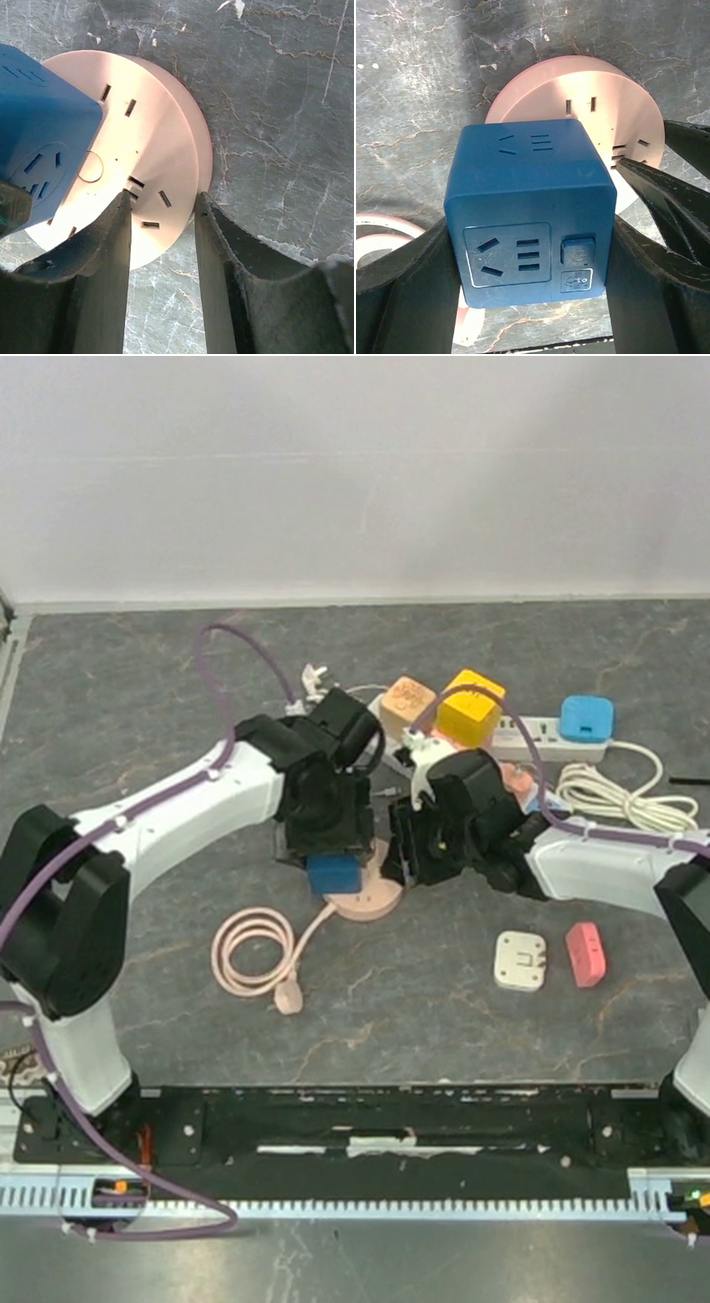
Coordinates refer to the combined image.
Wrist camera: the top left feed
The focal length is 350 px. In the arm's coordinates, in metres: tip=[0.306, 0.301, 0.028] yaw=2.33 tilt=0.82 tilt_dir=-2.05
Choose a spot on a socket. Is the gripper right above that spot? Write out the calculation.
Socket: pixel (150, 141)
Going straight down, the gripper lands at: (164, 198)
Offset right in the picture ~ -0.004 m
Offset up in the picture ~ 0.025 m
Picture right, in the arm's axes = (cos(yaw), sin(yaw)) = (cos(2.33), sin(2.33)) = (-0.688, 0.725)
Picture up, in the arm's axes = (-sin(yaw), cos(yaw)) = (-0.725, -0.688)
Move = offset right * picture right + offset up * picture up = -0.004 * (-0.688, 0.725) + 0.025 * (-0.725, -0.688) = (-0.015, -0.020) m
Goal = tip + move = (0.306, 0.301) + (-0.015, -0.020) = (0.291, 0.281) m
Distance to move = sqrt((-0.015)**2 + (-0.020)**2) = 0.025 m
Lined up (within 0.02 m)? 0.025 >= 0.02, so no
